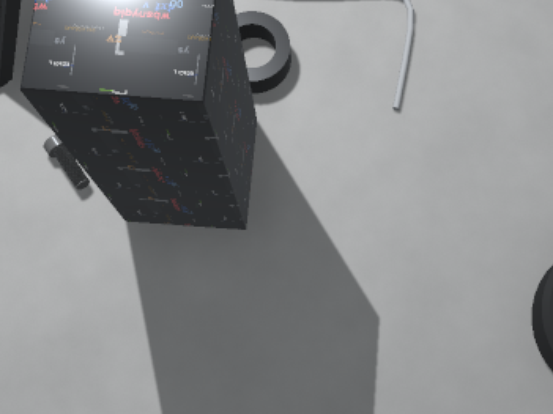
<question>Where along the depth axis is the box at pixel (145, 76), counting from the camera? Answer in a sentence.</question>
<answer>I'd estimate 0.381 m.</answer>
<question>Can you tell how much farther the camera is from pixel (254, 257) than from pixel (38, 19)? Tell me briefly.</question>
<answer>Around 0.168 m, I think.</answer>
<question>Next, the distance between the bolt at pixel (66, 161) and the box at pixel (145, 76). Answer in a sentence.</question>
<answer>I'd say 0.209 m.</answer>
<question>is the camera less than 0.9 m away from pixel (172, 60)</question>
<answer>yes</answer>
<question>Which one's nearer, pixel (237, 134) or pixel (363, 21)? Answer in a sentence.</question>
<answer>Pixel (237, 134) is closer.</answer>
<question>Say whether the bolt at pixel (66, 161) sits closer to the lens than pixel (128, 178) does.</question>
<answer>no</answer>
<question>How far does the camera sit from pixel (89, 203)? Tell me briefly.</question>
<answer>Close to 0.577 m.</answer>
